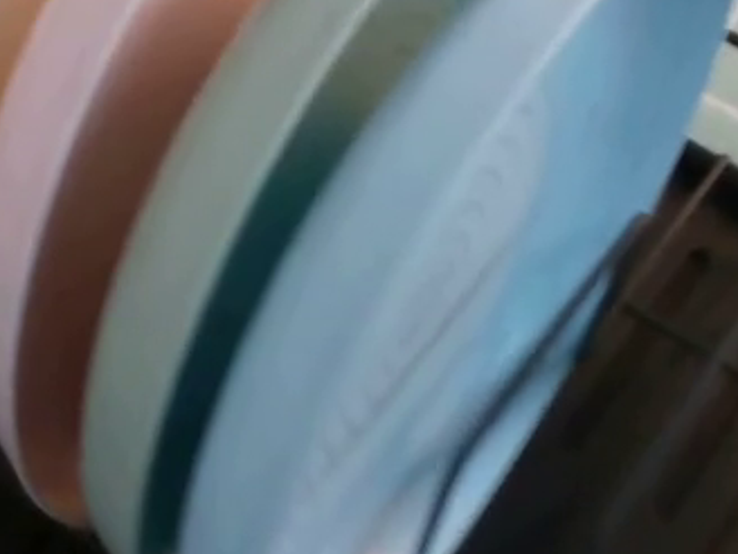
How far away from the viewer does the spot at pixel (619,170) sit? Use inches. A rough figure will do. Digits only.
12

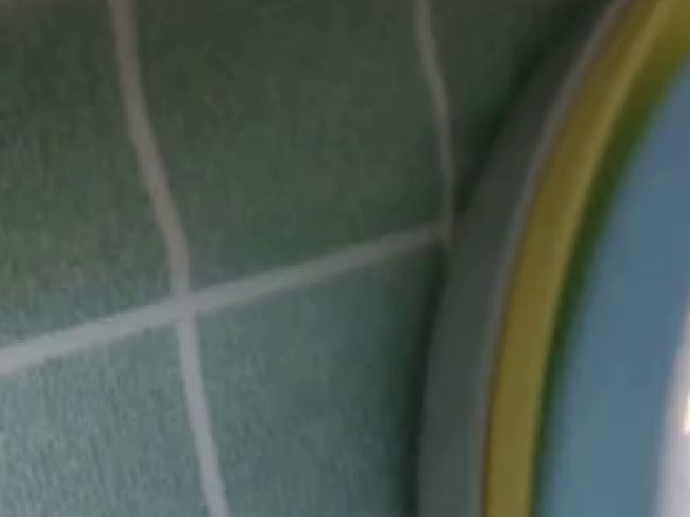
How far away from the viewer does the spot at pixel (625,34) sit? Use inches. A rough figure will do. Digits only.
8

